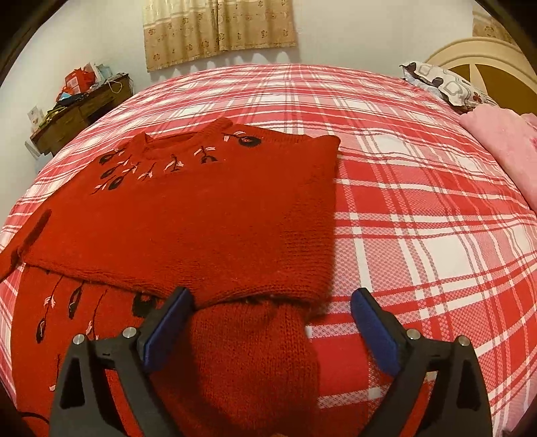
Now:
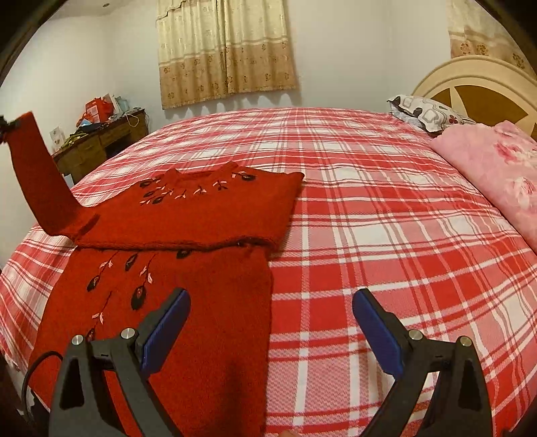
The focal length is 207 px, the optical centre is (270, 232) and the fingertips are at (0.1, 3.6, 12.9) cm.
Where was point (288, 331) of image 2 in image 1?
out of view
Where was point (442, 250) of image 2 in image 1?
[514, 281]
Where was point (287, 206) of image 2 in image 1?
[327, 197]
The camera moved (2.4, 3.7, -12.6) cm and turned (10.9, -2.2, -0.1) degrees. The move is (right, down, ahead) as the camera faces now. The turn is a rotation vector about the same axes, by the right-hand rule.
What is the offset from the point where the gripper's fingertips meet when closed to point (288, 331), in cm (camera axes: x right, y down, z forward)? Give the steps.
Same point in image 1: out of view, so can't triangulate
Estimated depth ≈ 15.4 cm
Right of the camera ≈ 1.5 cm
Down from the camera ≈ 8.1 cm
From the fingertips = (right, down, depth) - fingertips = (1.5, 8.1, 15.4) - (0.1, 3.6, 12.9) = (1.4, 4.5, 2.5) cm
Between the fingers? no
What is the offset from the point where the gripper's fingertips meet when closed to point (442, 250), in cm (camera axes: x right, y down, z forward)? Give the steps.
Same point in image 1: (514, 281)
Lens distortion: too large to triangulate
Estimated depth ≈ 18.6 cm
Right of the camera ≈ 20.9 cm
Down from the camera ≈ 2.3 cm
From the fingertips = (right, down, depth) - fingertips = (20.9, 2.3, 18.6) - (0.1, 3.6, 12.9) = (20.8, -1.3, 5.7) cm
Between the fingers? no
